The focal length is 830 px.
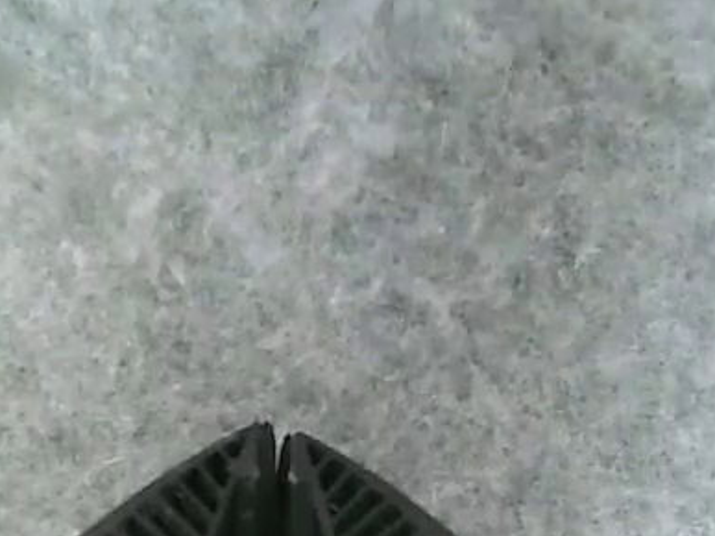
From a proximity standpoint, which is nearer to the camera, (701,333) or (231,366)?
(231,366)

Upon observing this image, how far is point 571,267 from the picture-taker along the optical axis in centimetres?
14.7

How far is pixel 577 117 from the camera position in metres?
0.150

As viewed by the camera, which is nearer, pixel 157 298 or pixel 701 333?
pixel 157 298

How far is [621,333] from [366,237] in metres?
0.049

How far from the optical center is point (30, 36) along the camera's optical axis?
129mm

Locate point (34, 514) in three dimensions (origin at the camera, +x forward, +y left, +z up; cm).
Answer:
(12.1, 4.8, -3.7)

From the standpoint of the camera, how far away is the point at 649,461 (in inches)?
5.80

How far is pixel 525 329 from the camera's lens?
144mm

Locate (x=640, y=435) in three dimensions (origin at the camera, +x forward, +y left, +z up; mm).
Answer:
(147, -50, -30)

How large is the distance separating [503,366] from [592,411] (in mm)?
18

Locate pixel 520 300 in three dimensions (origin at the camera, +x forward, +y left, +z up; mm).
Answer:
(144, -28, -6)

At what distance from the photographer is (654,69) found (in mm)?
155

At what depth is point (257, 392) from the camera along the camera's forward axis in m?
0.131

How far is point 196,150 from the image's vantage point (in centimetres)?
13.3

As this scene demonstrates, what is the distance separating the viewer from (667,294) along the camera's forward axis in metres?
0.151

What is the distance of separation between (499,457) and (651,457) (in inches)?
1.13

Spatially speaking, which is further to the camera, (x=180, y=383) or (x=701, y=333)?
(x=701, y=333)

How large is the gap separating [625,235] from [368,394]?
55mm

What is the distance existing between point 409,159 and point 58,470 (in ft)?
0.245

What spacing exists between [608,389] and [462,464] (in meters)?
0.030
